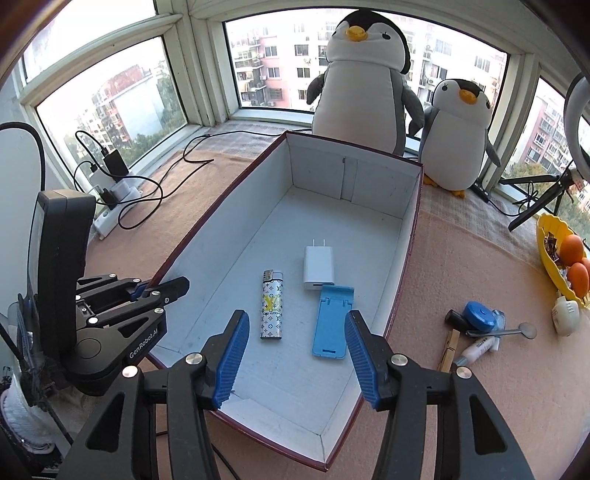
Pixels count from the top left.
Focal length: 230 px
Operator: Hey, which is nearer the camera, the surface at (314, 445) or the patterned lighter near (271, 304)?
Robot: The surface at (314, 445)
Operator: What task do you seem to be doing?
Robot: I seem to be picking up or sorting small objects in an open box with my grippers.
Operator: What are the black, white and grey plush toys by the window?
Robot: They are toy penguins.
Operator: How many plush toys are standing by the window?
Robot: There are two plush toys by the window.
